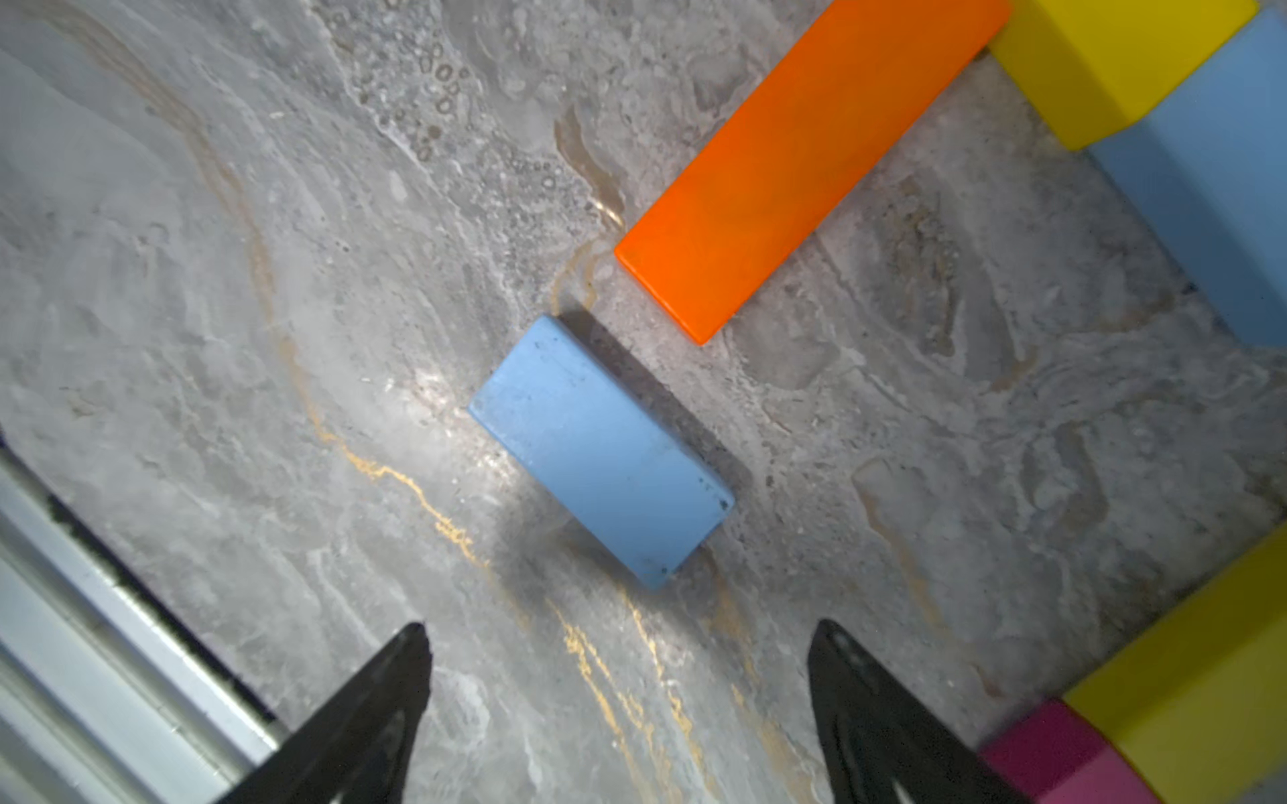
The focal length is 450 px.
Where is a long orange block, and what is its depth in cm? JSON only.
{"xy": [878, 57], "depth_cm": 9.4}
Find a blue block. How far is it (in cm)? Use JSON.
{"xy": [556, 409], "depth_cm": 10.4}
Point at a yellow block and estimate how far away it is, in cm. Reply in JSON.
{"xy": [1096, 59], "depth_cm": 9.1}
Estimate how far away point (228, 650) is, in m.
0.129
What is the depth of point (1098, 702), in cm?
11.0
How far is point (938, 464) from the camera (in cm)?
11.4
